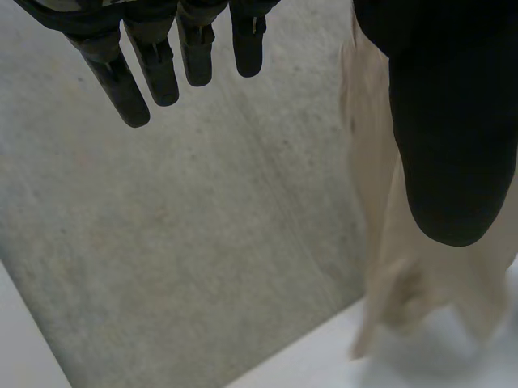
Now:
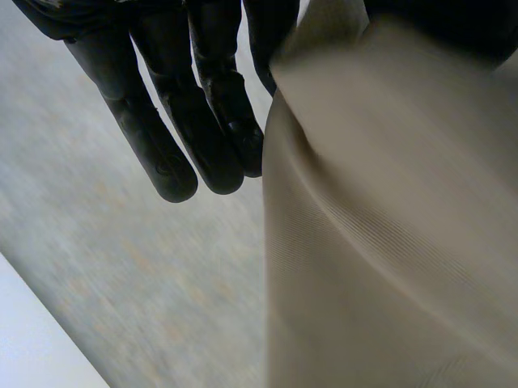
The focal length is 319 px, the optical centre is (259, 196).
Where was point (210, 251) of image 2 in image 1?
[159, 171]
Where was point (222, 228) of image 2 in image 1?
[179, 150]
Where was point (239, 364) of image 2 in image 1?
[160, 293]
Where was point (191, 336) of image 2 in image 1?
[116, 252]
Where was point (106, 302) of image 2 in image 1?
[30, 193]
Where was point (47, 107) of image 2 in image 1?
out of view
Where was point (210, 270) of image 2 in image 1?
[154, 190]
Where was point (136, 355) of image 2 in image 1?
[51, 257]
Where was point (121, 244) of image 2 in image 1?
[62, 136]
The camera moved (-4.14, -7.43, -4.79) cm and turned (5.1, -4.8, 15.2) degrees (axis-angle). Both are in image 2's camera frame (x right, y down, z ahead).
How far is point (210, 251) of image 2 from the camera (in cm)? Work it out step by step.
Match in image 1: (159, 171)
Lens distortion: small
Without the rotation = (159, 171) rotated by (-5.1, 4.8, -15.2) degrees = (188, 222)
Shift in y = 222 - 251 = -29 px
Pixels from centre = 222 - 196 = 26 px
Depth = (focal length * move down - pixels from centre * move ahead) / shift = (319 * (-7.43) - 26 * (-4.79)) / (-29) = (-2370.17 - (-124.54)) / (-29) = -2245.63 / (-29) = 77.4 cm
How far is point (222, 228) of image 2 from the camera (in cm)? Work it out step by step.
Match in image 1: (179, 150)
Lens distortion: small
Without the rotation = (179, 150) rotated by (-5.1, 4.8, -15.2) degrees = (202, 197)
Shift in y = 197 - 228 = -31 px
Pixels from centre = 197 - 196 = 1 px
Depth = (focal length * move down - pixels from centre * move ahead) / shift = (319 * (-7.43) - 1 * (-4.79)) / (-31) = (-2370.17 - (-4.79)) / (-31) = -2365.38 / (-31) = 76.3 cm
